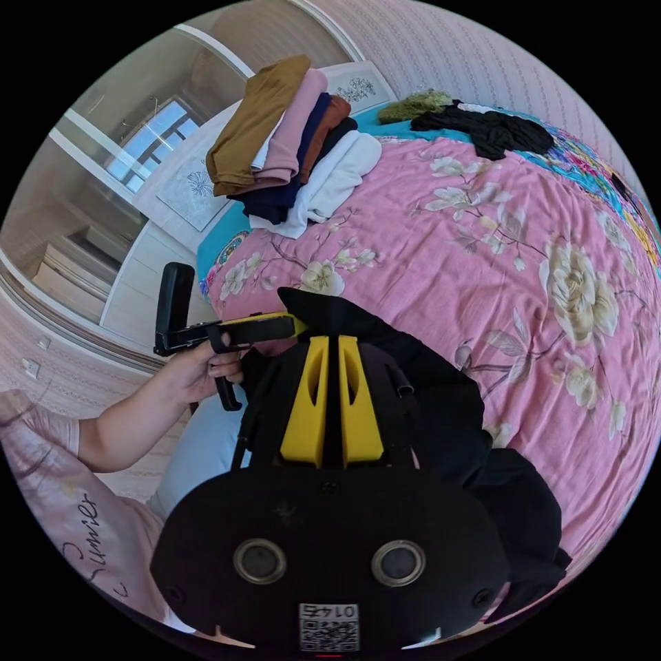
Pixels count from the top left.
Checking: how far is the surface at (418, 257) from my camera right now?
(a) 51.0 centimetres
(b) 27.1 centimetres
b
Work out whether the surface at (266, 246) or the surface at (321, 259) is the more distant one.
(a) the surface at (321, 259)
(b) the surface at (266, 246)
b
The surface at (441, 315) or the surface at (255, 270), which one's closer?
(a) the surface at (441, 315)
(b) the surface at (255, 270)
a
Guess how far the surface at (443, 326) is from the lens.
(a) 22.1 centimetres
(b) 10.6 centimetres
a
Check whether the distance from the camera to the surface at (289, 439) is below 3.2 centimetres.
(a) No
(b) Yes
a
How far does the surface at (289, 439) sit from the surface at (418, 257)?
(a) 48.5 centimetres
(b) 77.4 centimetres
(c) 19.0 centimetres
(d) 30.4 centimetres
d
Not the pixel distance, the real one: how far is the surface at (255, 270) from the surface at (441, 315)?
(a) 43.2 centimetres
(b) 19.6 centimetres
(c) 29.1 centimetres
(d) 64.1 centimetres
a
